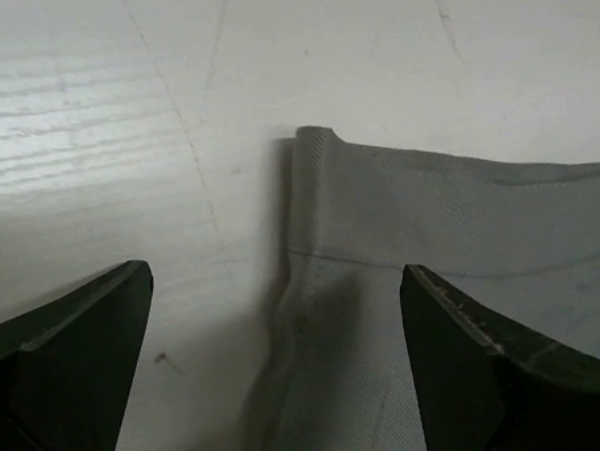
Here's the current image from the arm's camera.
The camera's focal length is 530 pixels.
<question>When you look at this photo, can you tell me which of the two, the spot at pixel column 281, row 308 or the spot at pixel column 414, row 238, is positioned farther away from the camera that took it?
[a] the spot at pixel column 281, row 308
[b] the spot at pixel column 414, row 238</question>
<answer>[b] the spot at pixel column 414, row 238</answer>
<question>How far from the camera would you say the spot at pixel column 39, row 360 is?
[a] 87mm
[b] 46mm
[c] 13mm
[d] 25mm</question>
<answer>[a] 87mm</answer>
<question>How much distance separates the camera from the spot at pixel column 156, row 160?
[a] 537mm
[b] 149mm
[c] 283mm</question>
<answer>[b] 149mm</answer>
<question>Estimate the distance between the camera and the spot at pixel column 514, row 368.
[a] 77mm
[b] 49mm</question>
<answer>[a] 77mm</answer>
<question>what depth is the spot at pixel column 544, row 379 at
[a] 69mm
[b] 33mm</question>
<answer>[a] 69mm</answer>
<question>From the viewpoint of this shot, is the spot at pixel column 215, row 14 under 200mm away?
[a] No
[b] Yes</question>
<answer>[b] Yes</answer>
